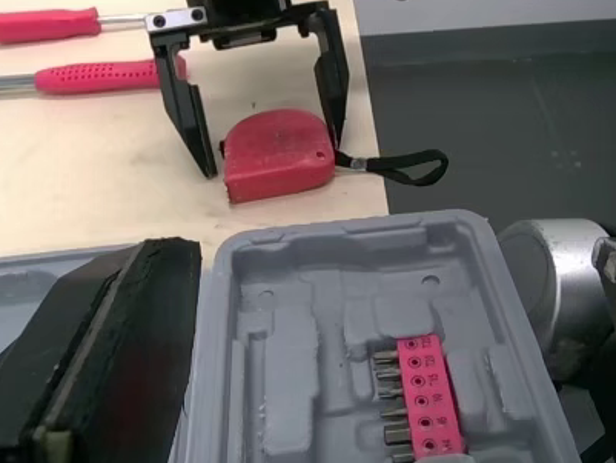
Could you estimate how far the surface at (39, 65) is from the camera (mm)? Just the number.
447
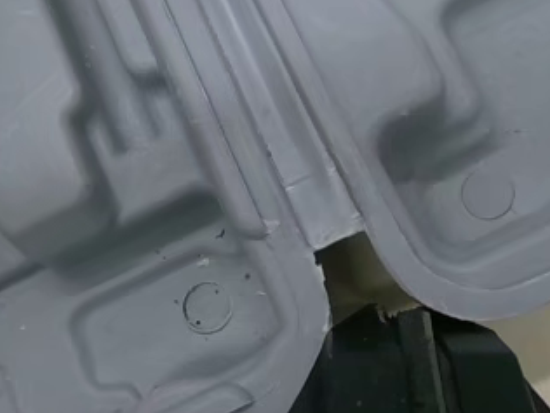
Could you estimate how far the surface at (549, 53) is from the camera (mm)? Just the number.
107
